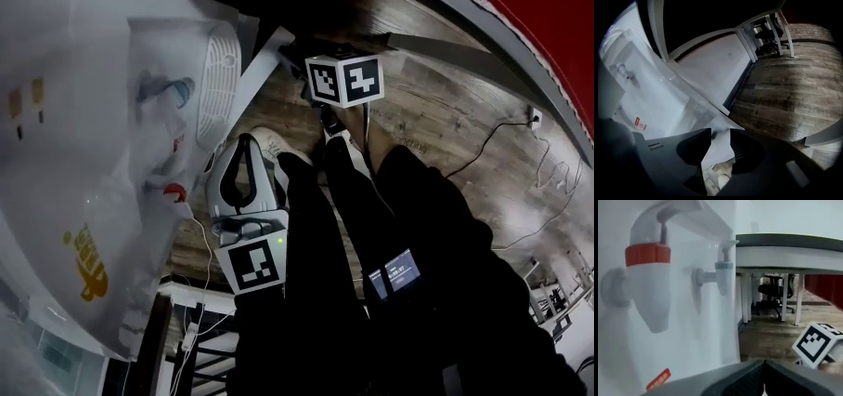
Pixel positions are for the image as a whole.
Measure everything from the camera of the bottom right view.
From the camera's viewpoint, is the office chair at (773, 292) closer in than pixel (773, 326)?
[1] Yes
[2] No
2
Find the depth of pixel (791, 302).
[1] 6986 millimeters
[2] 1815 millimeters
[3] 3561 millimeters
2
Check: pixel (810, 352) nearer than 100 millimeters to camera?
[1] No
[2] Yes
1
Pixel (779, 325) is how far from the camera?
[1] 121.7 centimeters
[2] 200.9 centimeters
1
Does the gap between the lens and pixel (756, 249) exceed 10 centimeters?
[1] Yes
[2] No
1
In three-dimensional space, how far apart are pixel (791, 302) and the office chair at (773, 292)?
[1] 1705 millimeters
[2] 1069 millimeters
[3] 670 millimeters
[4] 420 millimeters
3
